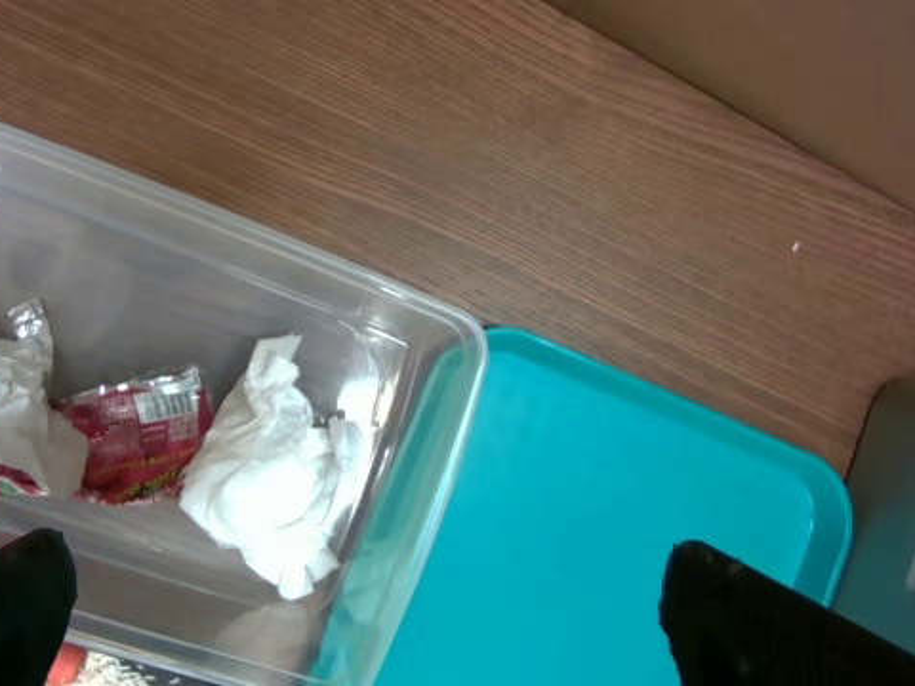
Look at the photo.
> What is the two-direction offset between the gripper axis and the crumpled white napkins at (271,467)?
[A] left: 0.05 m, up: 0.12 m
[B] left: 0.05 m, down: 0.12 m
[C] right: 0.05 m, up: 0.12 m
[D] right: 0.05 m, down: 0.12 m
B
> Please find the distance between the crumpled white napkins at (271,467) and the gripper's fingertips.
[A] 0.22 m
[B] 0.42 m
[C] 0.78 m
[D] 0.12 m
A
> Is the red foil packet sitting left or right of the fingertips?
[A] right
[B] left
B
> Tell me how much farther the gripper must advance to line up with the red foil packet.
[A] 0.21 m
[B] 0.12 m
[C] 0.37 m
A
